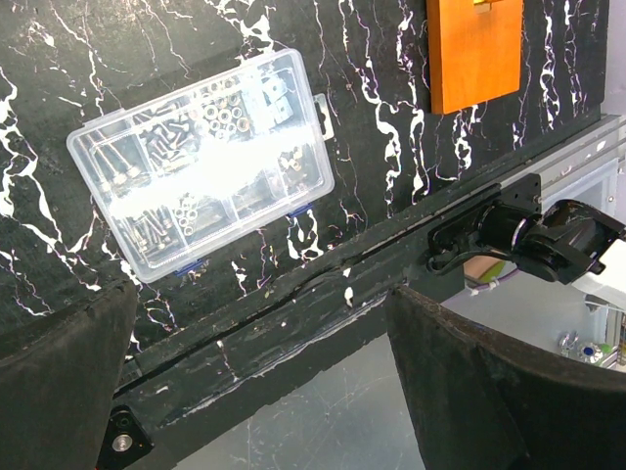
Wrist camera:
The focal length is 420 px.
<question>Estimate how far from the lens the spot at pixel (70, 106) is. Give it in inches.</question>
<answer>12.4 inches</answer>
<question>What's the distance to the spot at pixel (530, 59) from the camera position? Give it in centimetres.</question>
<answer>55.8 centimetres</answer>
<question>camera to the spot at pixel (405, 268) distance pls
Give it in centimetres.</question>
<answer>56.2 centimetres</answer>
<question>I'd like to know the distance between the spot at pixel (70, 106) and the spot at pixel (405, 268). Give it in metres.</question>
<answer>0.422 metres</answer>
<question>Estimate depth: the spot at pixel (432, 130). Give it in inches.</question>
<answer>20.2 inches</answer>
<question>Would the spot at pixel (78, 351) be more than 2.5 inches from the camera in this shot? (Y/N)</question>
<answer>Y</answer>
